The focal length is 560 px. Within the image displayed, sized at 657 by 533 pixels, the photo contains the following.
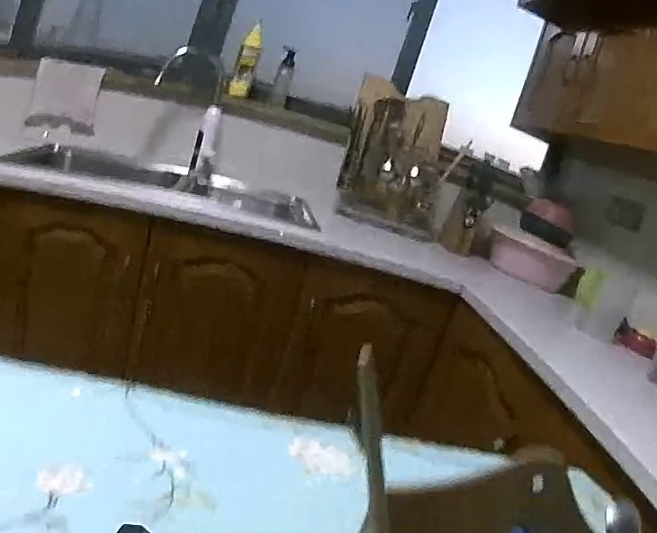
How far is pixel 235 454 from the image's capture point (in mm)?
464

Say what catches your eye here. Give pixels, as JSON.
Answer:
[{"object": "wooden stick", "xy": [374, 477]}]

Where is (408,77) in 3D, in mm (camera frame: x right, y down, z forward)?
(272, -670, 1860)

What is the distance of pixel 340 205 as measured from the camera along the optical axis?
5.394 feet

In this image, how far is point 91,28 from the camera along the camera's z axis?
1.657 metres

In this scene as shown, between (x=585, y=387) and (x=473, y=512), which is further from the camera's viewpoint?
(x=585, y=387)

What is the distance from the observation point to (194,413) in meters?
0.507

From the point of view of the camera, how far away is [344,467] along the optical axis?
1.626 ft

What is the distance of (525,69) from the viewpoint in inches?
74.18

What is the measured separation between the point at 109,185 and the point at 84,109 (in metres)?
0.555

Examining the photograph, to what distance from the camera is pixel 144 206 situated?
3.731 ft

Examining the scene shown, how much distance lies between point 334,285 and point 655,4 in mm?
1114

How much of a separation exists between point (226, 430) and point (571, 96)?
1470mm

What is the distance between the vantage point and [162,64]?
1.685 meters

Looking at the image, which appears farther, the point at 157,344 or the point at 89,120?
the point at 89,120

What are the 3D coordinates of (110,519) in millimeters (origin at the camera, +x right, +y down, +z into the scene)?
(-157, 173, 342)

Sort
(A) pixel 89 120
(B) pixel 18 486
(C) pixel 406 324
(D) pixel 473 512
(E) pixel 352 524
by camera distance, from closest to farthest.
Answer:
(D) pixel 473 512, (B) pixel 18 486, (E) pixel 352 524, (C) pixel 406 324, (A) pixel 89 120

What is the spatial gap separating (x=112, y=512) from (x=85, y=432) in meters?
0.097
